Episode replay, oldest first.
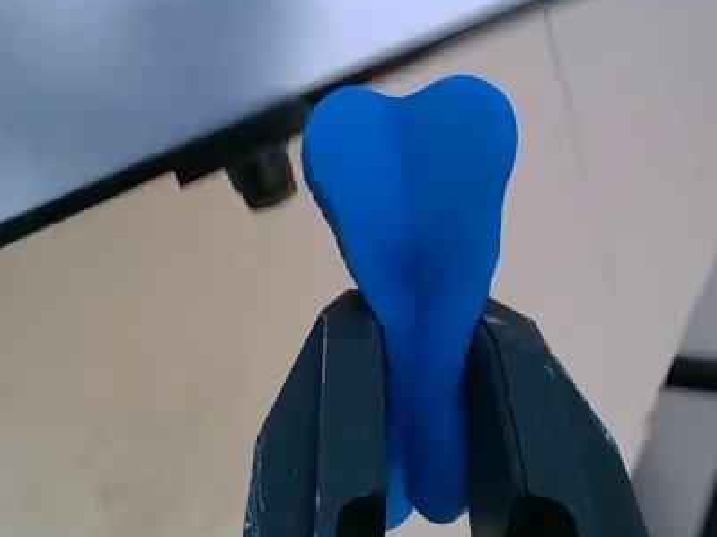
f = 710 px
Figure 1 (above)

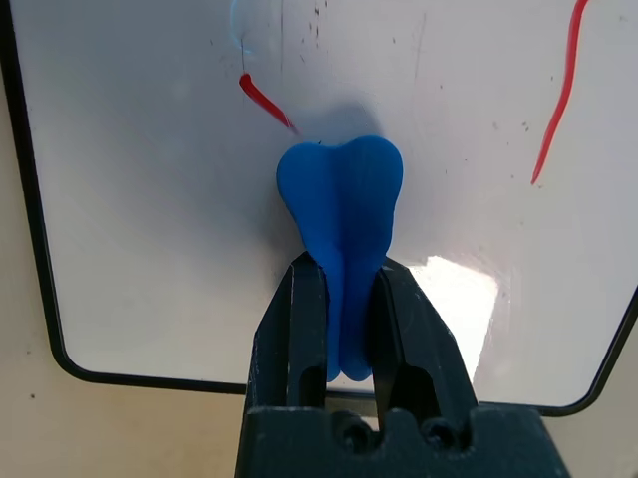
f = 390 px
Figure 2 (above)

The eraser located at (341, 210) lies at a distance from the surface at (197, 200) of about 5.5cm.
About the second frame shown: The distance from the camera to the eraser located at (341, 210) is 10.5cm.
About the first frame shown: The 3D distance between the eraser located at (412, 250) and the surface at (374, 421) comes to 3.0cm.
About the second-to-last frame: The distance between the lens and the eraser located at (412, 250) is 10.5cm.
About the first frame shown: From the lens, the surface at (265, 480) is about 7.9cm away.
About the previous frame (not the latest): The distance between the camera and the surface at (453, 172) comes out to 10.4cm.
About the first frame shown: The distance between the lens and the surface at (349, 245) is 10.4cm.
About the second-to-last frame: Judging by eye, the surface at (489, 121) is 10.3cm from the camera.
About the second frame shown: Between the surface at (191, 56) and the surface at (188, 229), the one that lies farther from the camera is the surface at (188, 229).
